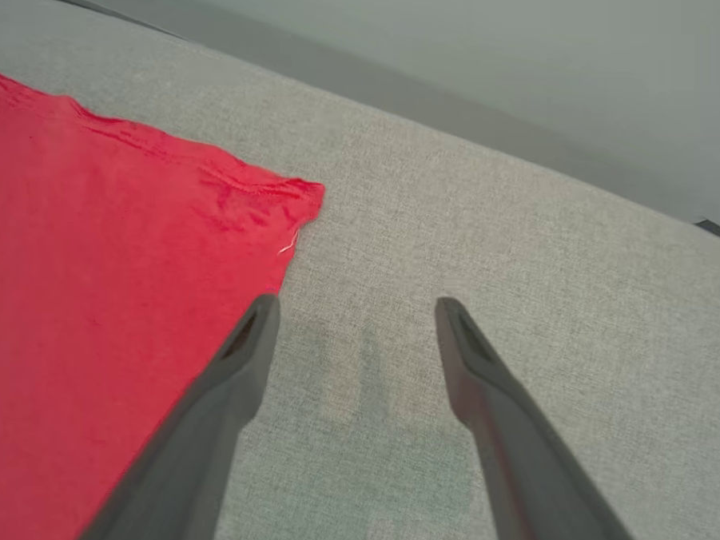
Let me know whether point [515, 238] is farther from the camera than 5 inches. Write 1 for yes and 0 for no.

1

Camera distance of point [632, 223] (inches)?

11.2

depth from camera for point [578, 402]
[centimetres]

24.3

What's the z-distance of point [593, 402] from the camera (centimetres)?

24.4

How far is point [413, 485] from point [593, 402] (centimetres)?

12.2

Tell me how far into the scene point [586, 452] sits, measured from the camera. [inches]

9.3

